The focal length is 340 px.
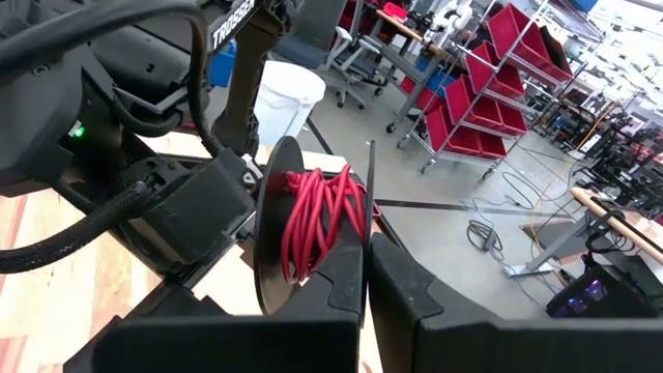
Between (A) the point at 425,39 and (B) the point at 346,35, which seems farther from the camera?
(A) the point at 425,39

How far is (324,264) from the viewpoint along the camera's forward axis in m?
0.078

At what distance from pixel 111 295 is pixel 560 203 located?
4784 millimetres

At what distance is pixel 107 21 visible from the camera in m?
0.108

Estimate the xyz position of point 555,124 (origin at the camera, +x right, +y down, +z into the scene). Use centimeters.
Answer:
(354.7, -100.8, 528.4)

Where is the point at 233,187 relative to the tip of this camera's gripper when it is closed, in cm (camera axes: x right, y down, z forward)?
(-6.3, -1.9, 6.8)

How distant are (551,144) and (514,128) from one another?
8.203 feet

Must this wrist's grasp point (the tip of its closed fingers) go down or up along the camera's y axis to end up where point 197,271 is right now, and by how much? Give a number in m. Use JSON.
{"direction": "down", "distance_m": 0.033}

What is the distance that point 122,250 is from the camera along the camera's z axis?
0.492m

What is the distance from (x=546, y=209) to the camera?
380.0 centimetres

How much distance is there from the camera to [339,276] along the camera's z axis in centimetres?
7.2

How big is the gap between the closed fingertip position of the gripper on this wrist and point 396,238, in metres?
0.728

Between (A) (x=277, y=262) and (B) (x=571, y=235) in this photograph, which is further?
(B) (x=571, y=235)

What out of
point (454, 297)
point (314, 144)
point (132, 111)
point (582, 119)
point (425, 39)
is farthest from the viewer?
point (582, 119)

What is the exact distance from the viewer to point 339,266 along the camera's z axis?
0.077 metres

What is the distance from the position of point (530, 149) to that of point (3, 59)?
19.909 ft

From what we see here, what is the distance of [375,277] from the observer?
83mm

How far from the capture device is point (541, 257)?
2.594 metres

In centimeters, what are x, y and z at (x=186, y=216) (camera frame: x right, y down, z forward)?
(-7.2, 1.4, 16.3)

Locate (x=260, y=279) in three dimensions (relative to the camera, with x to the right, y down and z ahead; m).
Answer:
(-0.024, 0.030, 0.111)

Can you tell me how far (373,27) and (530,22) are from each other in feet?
5.605

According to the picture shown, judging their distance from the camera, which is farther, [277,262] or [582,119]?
[582,119]

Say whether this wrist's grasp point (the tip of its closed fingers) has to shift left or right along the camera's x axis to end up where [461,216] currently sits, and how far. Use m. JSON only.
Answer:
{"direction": "right", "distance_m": 1.111}

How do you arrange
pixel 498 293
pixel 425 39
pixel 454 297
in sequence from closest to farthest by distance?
pixel 454 297
pixel 498 293
pixel 425 39

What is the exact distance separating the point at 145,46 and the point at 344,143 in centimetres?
285.5

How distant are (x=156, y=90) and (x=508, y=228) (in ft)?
11.270

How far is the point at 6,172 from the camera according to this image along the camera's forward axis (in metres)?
0.123
